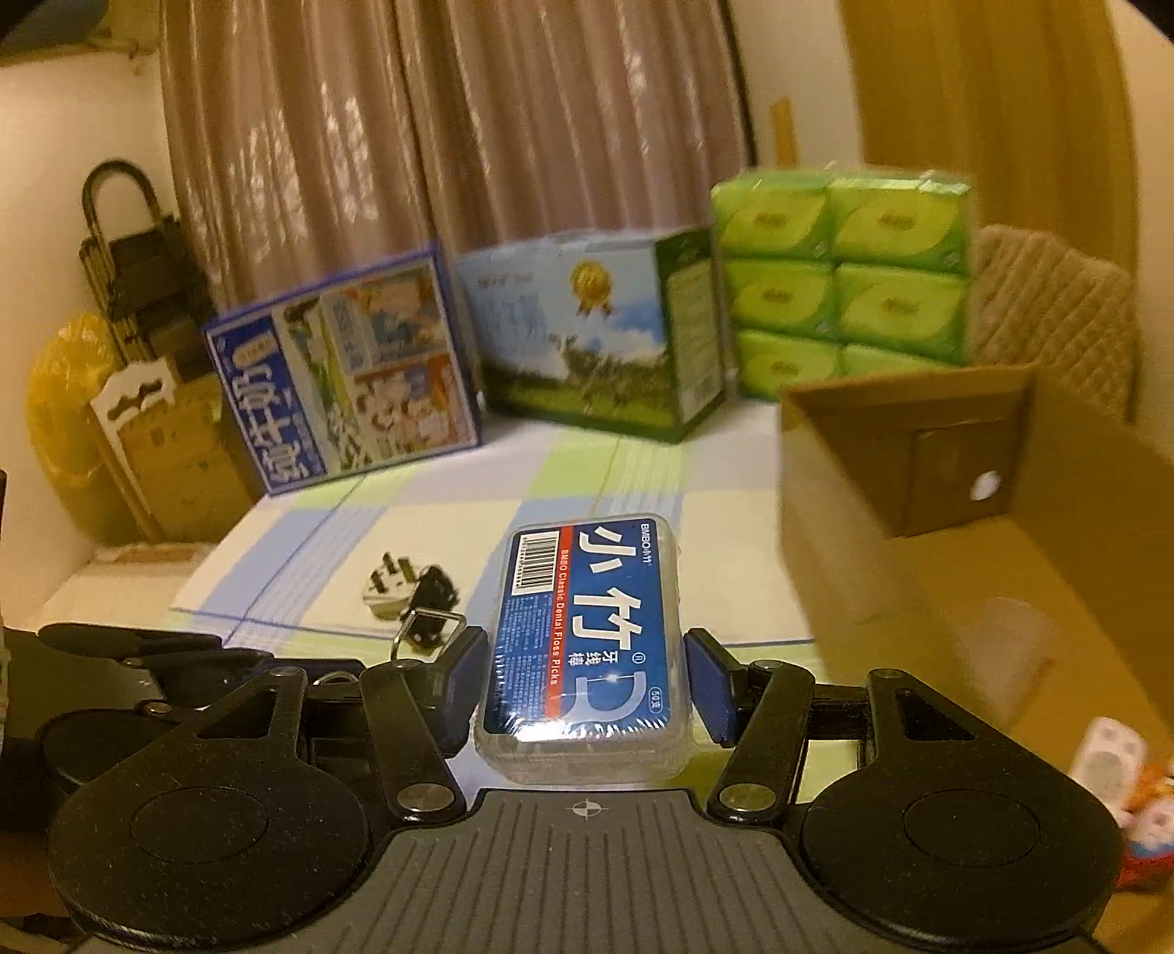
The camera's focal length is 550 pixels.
Operator: quick check: the cardboard box at (344, 376) or the blue label at (580, 664) closer to cam?
Robot: the blue label
Operator: Is the breadth of the blue label at (580, 664) smaller than 3 inches? (yes/no)
Robot: yes
Operator: Estimate the real-world distance between the blue label at (580, 664) and the cardboard box at (344, 376). Roughly is fine.
Robot: 20 inches
